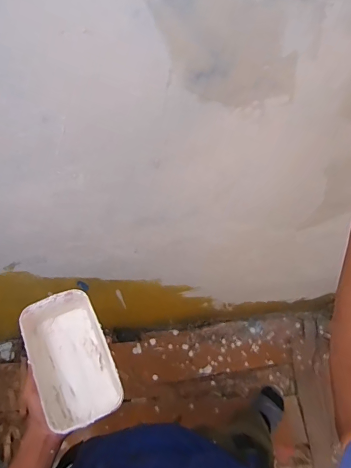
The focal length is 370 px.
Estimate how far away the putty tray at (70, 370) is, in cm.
56.8
